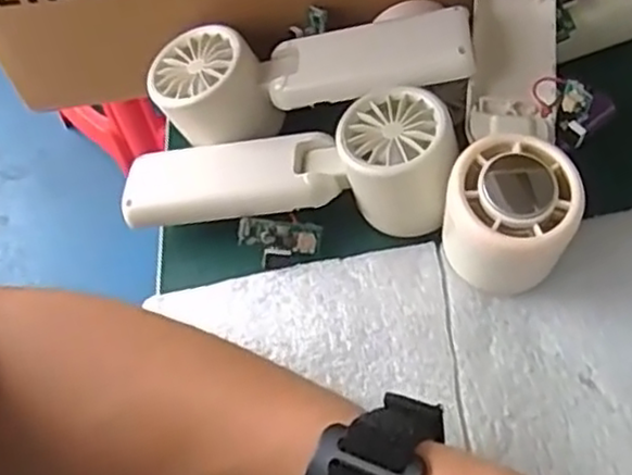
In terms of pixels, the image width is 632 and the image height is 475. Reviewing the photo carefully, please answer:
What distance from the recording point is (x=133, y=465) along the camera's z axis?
270 mm

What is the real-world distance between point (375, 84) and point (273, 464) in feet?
0.586

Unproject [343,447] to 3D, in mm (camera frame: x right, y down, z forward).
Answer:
(10, 64, 240)

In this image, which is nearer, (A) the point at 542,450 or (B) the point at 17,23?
(A) the point at 542,450

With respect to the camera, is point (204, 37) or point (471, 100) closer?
point (471, 100)

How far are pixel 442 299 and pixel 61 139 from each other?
1225 millimetres

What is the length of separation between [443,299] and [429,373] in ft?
0.115

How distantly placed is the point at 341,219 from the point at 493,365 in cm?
10.3

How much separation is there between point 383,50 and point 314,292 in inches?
4.83

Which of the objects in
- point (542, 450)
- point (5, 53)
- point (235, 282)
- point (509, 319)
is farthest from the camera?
point (5, 53)

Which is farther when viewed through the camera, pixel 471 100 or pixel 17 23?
pixel 17 23

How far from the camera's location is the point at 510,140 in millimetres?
304

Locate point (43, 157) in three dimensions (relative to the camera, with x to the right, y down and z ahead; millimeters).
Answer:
(-499, -157, 1421)

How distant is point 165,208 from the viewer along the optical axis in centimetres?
36.9

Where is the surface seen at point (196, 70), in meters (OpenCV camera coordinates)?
(-0.061, -0.086, 0.373)

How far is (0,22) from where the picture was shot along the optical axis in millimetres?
387

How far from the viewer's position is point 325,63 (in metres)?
0.363

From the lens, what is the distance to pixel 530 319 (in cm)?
32.4

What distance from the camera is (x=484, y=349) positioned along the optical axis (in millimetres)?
319

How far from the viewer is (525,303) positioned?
1.075 ft

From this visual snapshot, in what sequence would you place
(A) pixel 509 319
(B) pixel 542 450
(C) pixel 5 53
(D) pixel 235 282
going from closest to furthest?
1. (B) pixel 542 450
2. (A) pixel 509 319
3. (D) pixel 235 282
4. (C) pixel 5 53

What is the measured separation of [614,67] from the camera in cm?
40.9

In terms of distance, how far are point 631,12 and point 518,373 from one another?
0.726 ft
